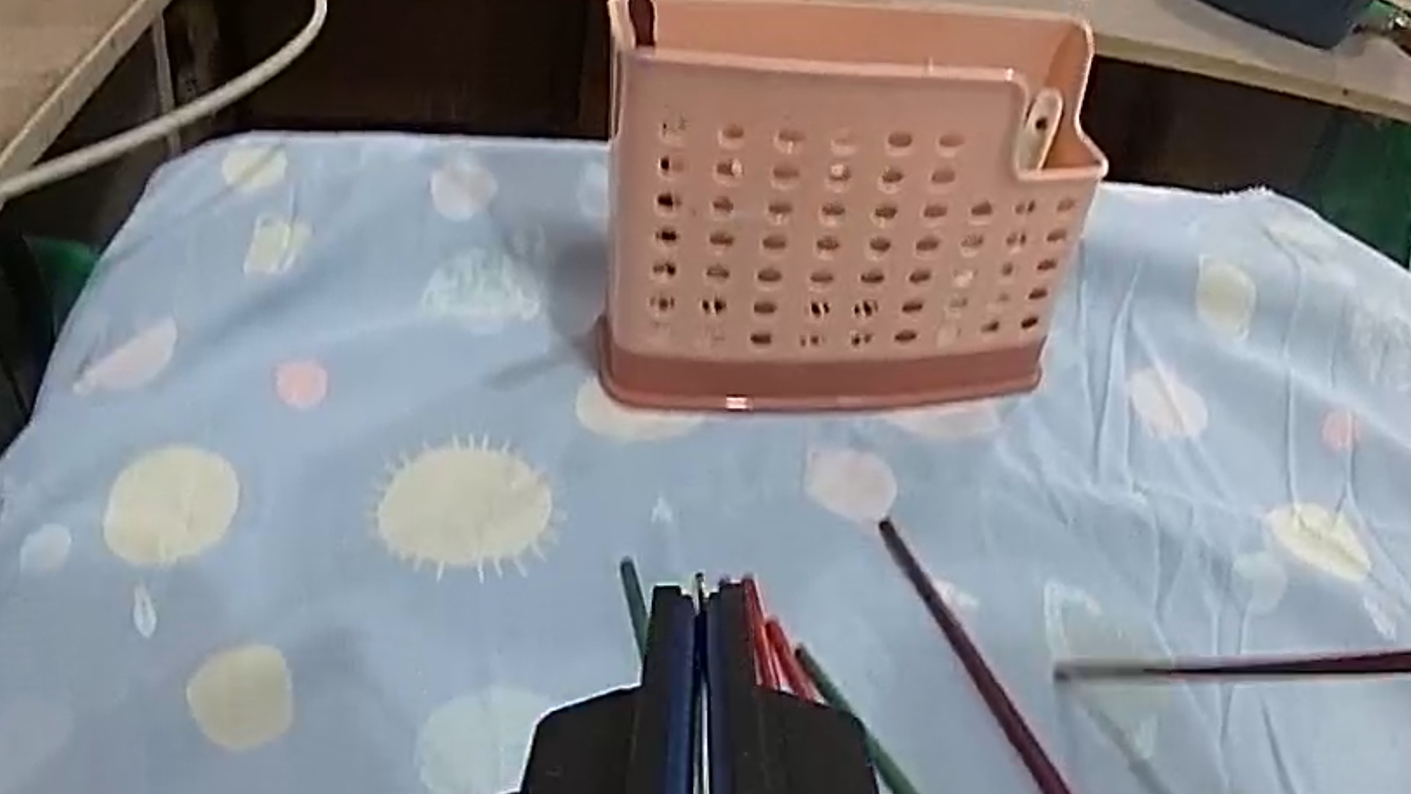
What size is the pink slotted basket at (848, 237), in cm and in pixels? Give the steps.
Actual span: about 15.9 cm
Opposite edges: (849, 408), (860, 0)
Apparent span = sqrt((860 - 849)^2 + (408 - 0)^2) = 408 px
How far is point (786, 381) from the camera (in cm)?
41.4
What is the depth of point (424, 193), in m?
0.461
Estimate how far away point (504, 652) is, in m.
0.320
